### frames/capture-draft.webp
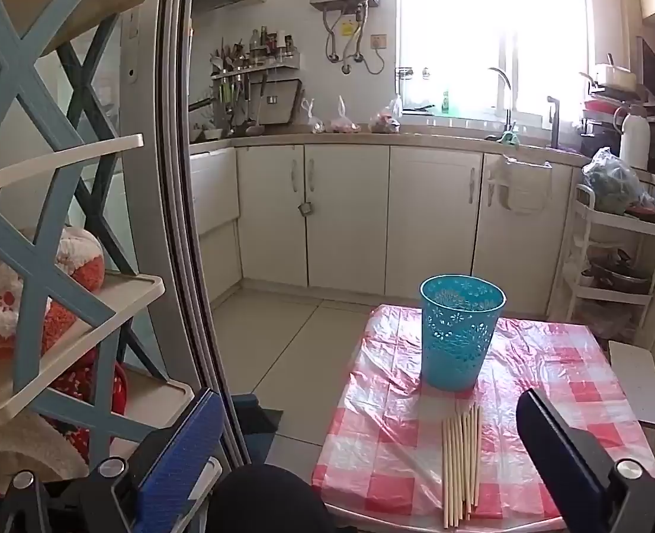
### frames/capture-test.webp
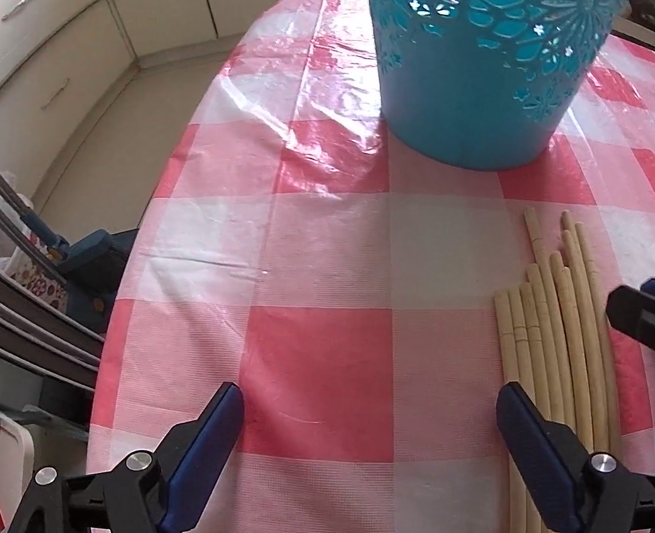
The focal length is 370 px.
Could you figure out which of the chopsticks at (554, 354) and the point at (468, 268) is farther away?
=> The point at (468, 268).
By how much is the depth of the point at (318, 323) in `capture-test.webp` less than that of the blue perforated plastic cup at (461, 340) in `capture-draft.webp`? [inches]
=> 14.3 in.
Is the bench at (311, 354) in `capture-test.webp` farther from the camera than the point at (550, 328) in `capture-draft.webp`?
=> No.
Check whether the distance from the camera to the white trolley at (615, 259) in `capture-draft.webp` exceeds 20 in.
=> Yes.
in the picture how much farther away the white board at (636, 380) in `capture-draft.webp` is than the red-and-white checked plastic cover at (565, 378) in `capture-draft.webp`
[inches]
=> Approximately 5.9 in.
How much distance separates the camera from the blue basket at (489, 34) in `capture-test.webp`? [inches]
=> Approximately 3.9 in.
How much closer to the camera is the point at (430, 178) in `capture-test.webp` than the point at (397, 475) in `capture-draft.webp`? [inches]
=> 8.9 in.
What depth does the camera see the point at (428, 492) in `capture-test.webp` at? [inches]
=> Approximately 3.9 in.
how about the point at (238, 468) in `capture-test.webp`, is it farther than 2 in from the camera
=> Yes.
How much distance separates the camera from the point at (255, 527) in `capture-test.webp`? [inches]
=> Approximately 3.8 in.
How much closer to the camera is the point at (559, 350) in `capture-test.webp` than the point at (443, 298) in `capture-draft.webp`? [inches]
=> 18.7 in.
